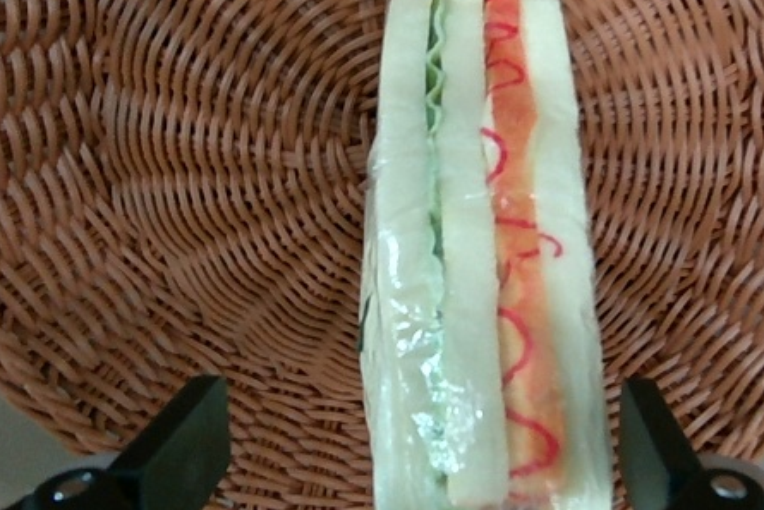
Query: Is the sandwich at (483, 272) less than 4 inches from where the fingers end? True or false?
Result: True
